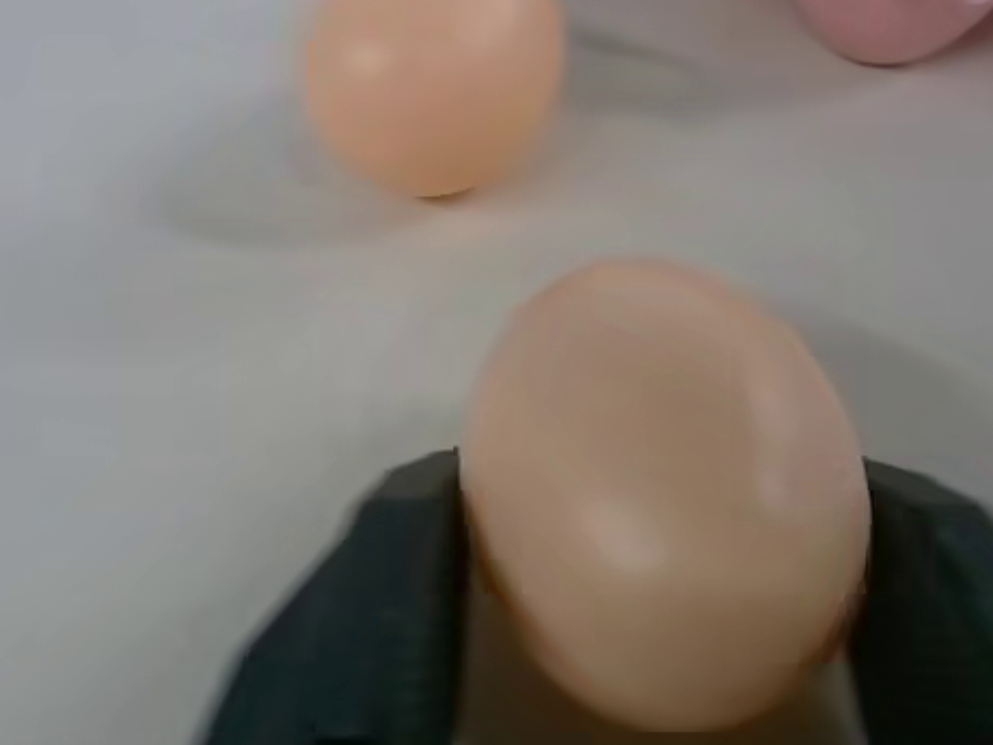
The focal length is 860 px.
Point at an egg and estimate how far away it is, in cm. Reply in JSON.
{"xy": [663, 489], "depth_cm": 7.8}
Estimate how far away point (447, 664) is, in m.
0.080
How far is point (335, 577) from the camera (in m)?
0.072
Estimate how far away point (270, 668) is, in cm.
6.7
